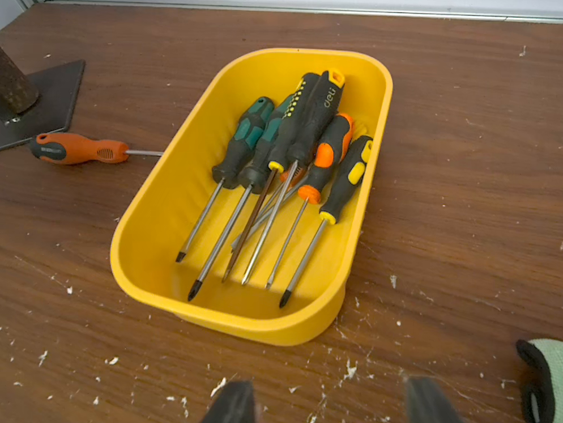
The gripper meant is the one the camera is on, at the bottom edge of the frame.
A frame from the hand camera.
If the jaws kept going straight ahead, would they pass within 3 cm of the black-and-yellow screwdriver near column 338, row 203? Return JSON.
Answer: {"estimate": false}
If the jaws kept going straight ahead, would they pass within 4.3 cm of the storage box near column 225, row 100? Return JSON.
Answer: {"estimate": false}
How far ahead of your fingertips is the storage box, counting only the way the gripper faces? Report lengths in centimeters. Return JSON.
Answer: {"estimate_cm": 30.8}
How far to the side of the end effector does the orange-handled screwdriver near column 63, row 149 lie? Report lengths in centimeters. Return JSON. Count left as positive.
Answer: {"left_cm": 27.3}
